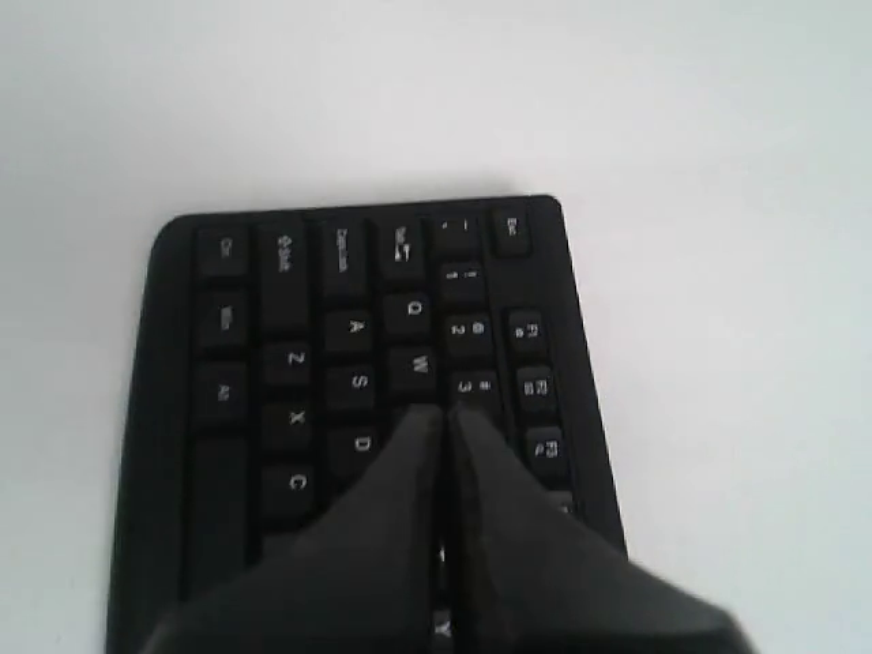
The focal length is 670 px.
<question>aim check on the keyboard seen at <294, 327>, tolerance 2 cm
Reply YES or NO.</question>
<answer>NO</answer>
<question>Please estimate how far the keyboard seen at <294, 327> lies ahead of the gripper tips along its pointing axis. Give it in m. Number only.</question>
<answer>0.094</answer>
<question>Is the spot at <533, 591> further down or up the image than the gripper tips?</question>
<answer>down</answer>
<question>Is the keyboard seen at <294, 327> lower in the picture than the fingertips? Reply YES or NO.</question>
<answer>NO</answer>
